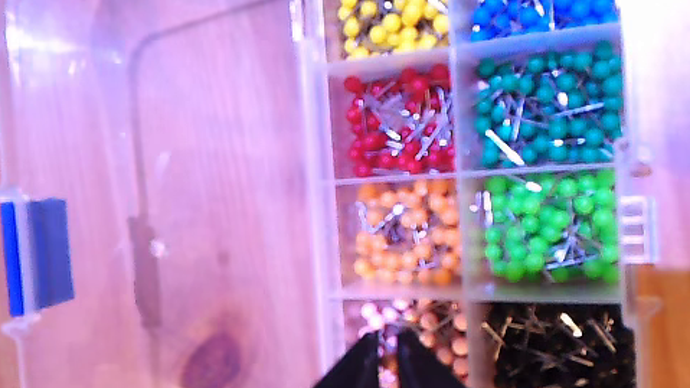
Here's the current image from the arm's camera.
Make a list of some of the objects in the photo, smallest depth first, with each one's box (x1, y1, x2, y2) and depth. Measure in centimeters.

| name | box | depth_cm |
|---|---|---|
| green push pin | [593, 40, 615, 61] | 12.7 |
| green push pin | [592, 208, 615, 232] | 12.7 |
| green push pin | [592, 188, 615, 209] | 12.7 |
| green push pin | [595, 169, 615, 189] | 12.8 |
| green push pin | [573, 196, 595, 215] | 12.8 |
| green push pin | [578, 173, 596, 193] | 12.8 |
| green push pin | [556, 177, 578, 199] | 12.9 |
| green push pin | [582, 257, 605, 280] | 12.9 |
| green push pin | [524, 254, 545, 274] | 13.2 |
| green push pin | [520, 215, 540, 235] | 13.3 |
| green push pin | [516, 74, 536, 97] | 13.4 |
| green push pin | [501, 263, 526, 281] | 13.5 |
| green push pin | [477, 58, 496, 79] | 13.6 |
| green push pin | [484, 176, 510, 195] | 13.7 |

